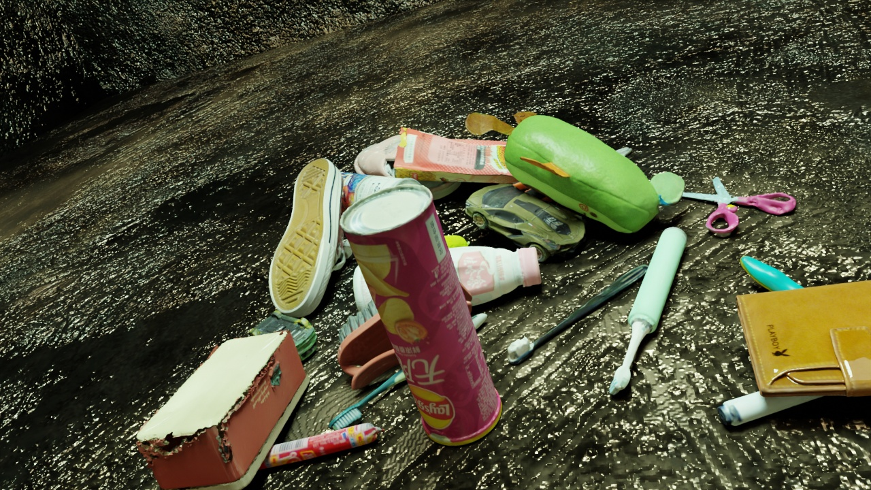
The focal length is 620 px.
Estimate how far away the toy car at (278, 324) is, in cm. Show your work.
Opposite edges: (259, 323), (314, 351)
Real size across the line of sight ≈ 7.0 cm
Size in the image = √((314 − 259)² + (351 − 323)²) = 62 px
Distance = focal length × real size ÷ size in the image = 620 × 7.0 ÷ 62 = 70.0 cm
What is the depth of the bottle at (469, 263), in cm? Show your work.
Opposite edges: (352, 279), (540, 273)
Real size across the line of sight ≈ 20.3 cm
Size in the image = √((540 − 352)² + (279 − 273)²) = 188 px
Distance = focal length × real size ÷ size in the image = 620 × 20.3 ÷ 188 = 66.9 cm
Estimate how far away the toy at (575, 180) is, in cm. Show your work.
Opposite edges: (467, 117), (659, 209)
Real size across the line of sight ≈ 24.8 cm
Size in the image = √((659 − 467)² + (209 − 117)²) = 213 px
Distance = focal length × real size ÷ size in the image = 620 × 24.8 ÷ 213 = 72.2 cm
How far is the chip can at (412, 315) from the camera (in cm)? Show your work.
Opposite edges: (379, 191), (479, 438)
Real size across the line of sight ≈ 21.1 cm
Size in the image = √((479 − 379)² + (438 − 191)²) = 266 px
Distance = focal length × real size ÷ size in the image = 620 × 21.1 ÷ 266 = 49.2 cm
